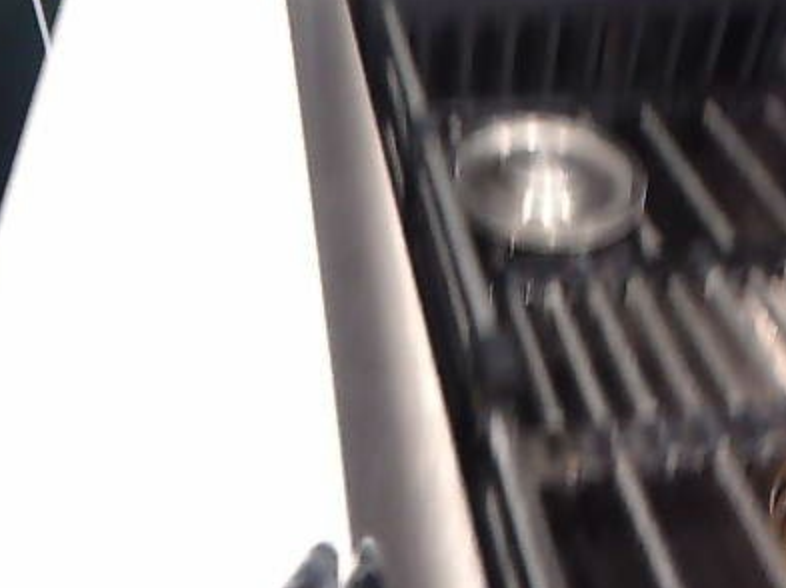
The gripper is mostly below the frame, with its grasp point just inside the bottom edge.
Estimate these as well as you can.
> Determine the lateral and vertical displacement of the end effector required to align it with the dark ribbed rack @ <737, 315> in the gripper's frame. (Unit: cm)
It's 11.8 centimeters to the right and 11.3 centimeters down in the gripper's frame.
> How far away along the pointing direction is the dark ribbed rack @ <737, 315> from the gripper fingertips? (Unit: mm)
The dark ribbed rack @ <737, 315>: 209 millimeters.
